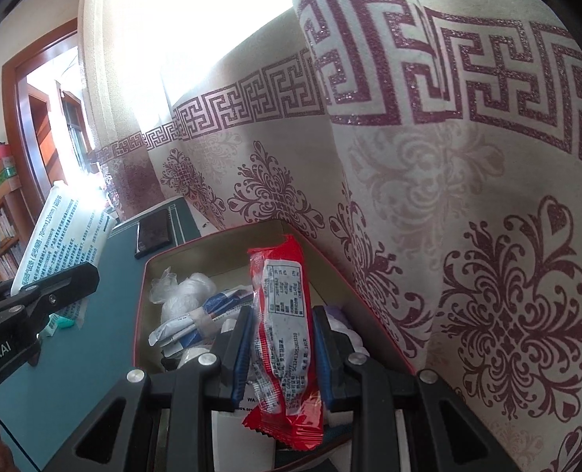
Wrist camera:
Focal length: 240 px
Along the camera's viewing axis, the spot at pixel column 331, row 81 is 68 mm out.
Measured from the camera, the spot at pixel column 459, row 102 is 66 mm away.
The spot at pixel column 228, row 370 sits 70 mm from the camera.
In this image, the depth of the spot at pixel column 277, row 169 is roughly 237 mm.
